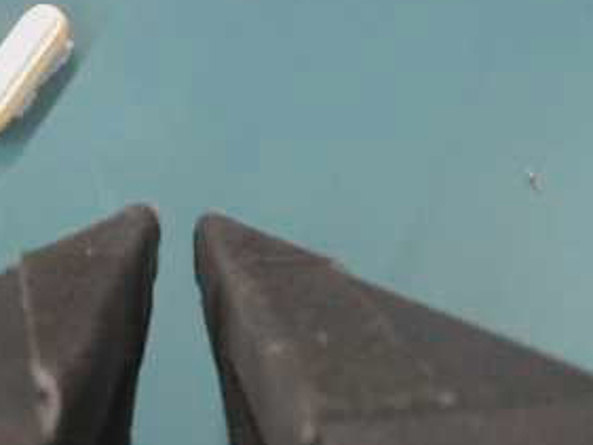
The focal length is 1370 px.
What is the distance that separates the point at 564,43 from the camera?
0.279m

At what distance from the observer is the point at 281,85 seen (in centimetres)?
25.5

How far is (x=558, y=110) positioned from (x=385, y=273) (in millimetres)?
56

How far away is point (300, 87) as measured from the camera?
0.256 metres

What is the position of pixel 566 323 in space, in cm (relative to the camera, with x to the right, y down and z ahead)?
(4.6, 1.7, 24.2)

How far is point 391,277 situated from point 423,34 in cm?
5.7

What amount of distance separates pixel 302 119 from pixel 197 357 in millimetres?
54

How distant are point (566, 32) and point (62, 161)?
109 millimetres

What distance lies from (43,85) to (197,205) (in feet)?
0.116

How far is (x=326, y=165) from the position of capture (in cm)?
24.7

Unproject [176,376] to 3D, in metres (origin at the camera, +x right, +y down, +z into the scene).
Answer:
(-0.019, 0.024, 0.217)

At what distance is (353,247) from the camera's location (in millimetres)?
239

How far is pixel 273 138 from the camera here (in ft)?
0.813

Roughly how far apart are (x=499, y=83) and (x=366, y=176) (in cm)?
3.8

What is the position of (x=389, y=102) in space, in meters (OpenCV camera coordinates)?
(0.017, -0.023, 0.259)

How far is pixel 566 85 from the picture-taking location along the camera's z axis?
27.3 centimetres

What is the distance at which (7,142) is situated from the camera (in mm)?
232

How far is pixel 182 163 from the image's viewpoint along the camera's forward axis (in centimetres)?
24.0
